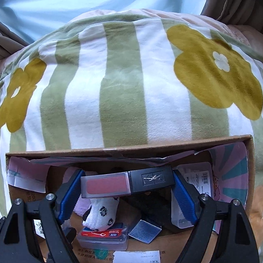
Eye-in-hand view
How far are pixel (69, 67) and pixel (184, 171) from each other? Answer in centimetres. Return JSON. -> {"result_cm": 31.3}
The small red-label case at (104, 235) to pixel (204, 141), how far? Answer in centimetres. Return JSON. -> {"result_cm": 17.9}
How much is the distance from the lip gloss tube at (126, 183) to the white patterned sock at (102, 214)? Answer in centimetres. Return JSON. -> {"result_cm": 8.9}
How distant is pixel (120, 46) from pixel (131, 237)? Answer in centimetres. Return JSON. -> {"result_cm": 37.0}
The small red-label case at (104, 235) or pixel (120, 46), which one's closer? Return JSON. -> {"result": "small red-label case at (104, 235)"}
